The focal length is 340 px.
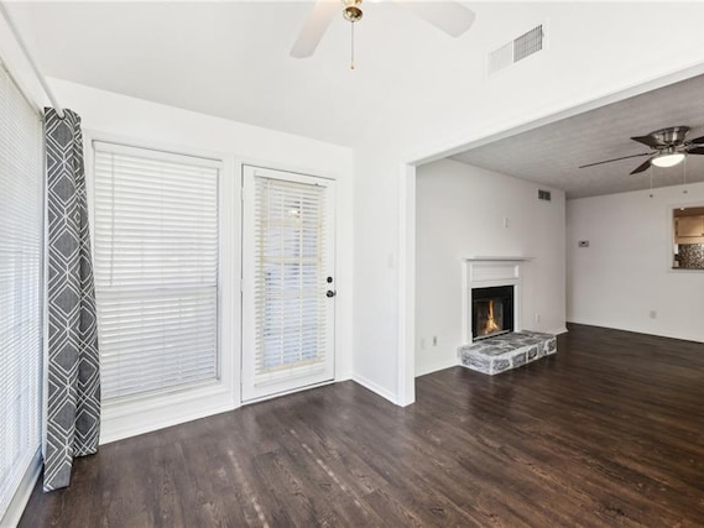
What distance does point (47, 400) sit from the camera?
2104 mm

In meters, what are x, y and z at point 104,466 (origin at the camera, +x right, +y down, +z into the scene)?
(-1.57, 1.29, 2.24)

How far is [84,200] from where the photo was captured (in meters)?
2.27

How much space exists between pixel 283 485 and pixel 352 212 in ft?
8.35

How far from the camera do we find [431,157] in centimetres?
282

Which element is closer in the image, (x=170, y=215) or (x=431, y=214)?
(x=170, y=215)

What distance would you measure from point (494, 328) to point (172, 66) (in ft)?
15.3

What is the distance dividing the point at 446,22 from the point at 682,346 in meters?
6.02

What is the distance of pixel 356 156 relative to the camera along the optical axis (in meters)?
3.66

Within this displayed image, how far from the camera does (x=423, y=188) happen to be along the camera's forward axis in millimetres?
3979

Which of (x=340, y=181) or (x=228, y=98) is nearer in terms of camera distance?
(x=228, y=98)

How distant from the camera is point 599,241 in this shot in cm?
634

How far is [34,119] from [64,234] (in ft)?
2.31

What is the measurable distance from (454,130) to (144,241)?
251 cm

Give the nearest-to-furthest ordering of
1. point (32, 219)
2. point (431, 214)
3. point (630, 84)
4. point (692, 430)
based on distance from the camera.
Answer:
1. point (630, 84)
2. point (32, 219)
3. point (692, 430)
4. point (431, 214)

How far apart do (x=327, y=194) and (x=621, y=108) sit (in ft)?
8.72

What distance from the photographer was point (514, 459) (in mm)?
2216

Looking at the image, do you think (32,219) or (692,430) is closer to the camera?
(32,219)

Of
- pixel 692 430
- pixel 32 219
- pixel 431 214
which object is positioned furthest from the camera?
pixel 431 214

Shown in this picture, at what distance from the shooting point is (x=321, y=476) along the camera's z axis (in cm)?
209

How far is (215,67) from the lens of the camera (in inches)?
89.4

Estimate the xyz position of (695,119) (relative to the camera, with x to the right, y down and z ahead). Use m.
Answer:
(2.98, -1.25, 2.88)

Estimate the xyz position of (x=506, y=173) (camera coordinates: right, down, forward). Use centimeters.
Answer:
(223, -129, 486)
